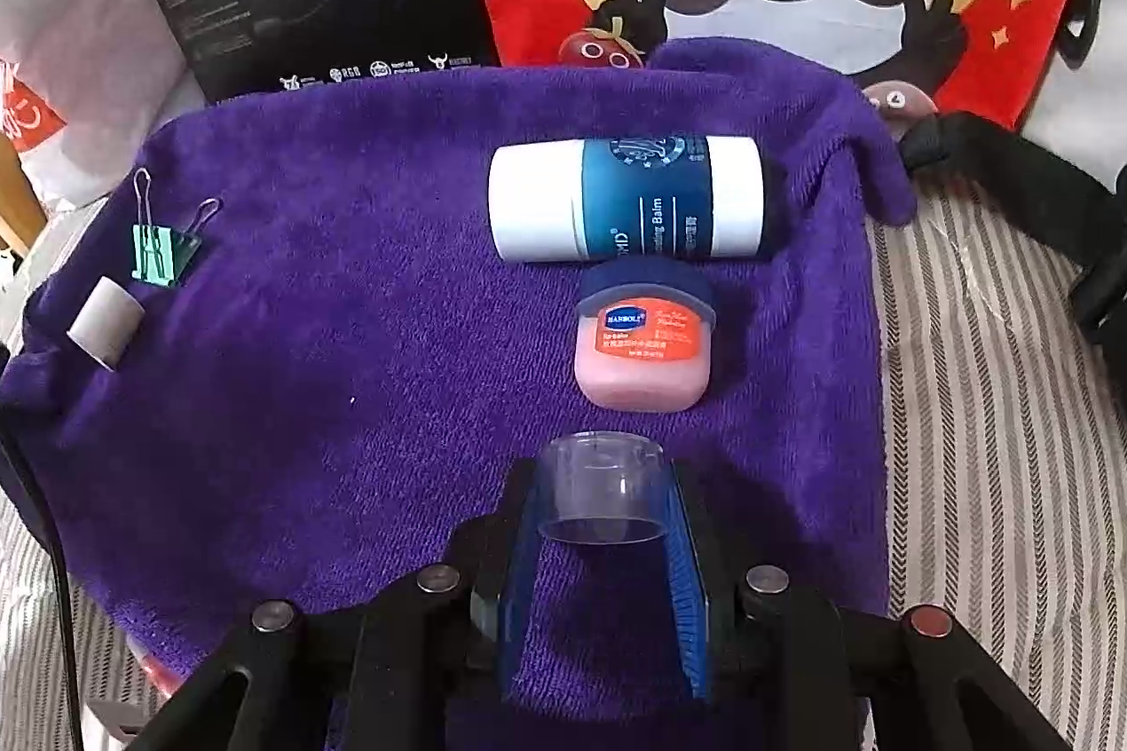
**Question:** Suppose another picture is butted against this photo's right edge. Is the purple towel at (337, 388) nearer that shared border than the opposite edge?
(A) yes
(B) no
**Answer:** B

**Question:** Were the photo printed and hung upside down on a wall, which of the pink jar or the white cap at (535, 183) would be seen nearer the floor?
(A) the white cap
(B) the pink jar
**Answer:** A

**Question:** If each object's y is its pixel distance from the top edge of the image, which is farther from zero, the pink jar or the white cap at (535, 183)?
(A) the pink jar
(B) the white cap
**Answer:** A

